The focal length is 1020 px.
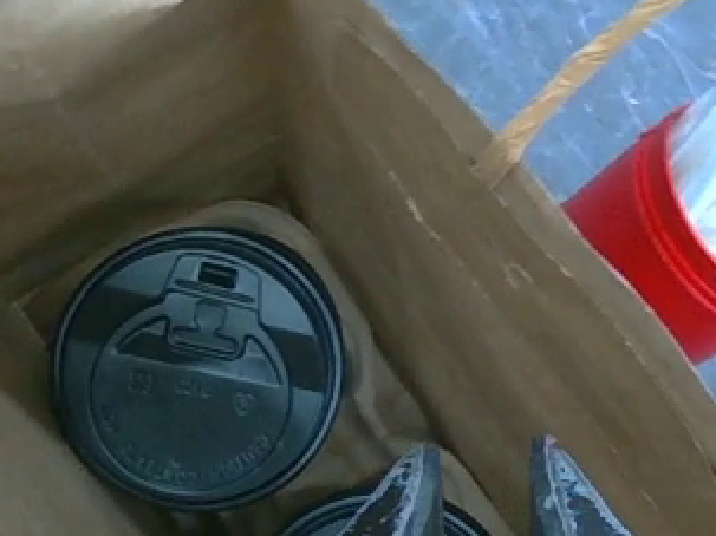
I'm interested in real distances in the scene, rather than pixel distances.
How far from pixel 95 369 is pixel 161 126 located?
94mm

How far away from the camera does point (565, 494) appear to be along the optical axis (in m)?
0.12

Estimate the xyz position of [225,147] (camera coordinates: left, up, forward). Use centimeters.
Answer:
(3.4, 3.1, 28.3)

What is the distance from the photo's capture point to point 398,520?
0.11 meters

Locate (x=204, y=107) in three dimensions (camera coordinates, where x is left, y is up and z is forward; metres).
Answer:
(0.036, 0.038, 0.258)

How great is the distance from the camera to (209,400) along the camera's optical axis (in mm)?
322

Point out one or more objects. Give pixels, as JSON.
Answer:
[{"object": "open paper bag", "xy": [516, 329]}]

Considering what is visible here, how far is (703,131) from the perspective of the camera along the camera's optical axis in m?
0.39

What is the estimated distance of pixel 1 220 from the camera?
261 millimetres

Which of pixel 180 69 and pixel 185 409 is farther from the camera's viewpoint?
pixel 185 409

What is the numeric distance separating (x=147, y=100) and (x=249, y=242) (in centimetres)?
7.9

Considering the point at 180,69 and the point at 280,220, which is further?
the point at 280,220

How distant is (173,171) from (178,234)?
30mm

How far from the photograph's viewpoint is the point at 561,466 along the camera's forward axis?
0.432 ft

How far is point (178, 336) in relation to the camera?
0.32 meters

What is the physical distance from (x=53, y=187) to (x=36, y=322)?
0.255ft

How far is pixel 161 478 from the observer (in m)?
0.33
